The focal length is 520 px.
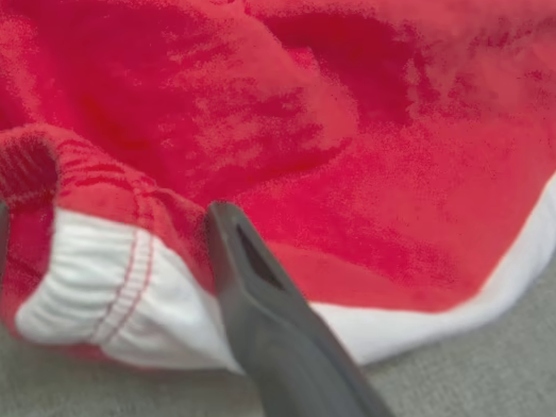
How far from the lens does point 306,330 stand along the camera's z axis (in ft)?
0.259

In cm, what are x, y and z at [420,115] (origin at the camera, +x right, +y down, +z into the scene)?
(4.5, -3.1, 18.9)

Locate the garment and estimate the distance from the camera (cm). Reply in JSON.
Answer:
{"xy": [188, 59], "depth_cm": 12.8}

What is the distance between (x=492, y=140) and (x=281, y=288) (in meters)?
0.135

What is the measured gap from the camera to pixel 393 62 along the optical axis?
180 mm

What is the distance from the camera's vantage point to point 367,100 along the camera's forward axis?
0.182 meters

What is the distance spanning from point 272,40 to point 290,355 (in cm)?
9.5

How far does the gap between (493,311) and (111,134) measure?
11.6 cm

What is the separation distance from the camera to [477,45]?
199 mm

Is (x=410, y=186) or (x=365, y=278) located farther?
(x=410, y=186)

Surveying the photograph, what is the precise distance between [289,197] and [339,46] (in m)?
0.052

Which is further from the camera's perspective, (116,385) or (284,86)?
(284,86)

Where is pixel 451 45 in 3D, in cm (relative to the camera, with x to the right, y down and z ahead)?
(5.4, -5.3, 18.7)

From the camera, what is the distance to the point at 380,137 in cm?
18.1

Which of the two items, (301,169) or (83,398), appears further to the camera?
(301,169)

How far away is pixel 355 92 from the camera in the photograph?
0.588 feet

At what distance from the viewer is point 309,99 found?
0.509ft

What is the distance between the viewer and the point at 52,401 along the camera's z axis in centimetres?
10.6
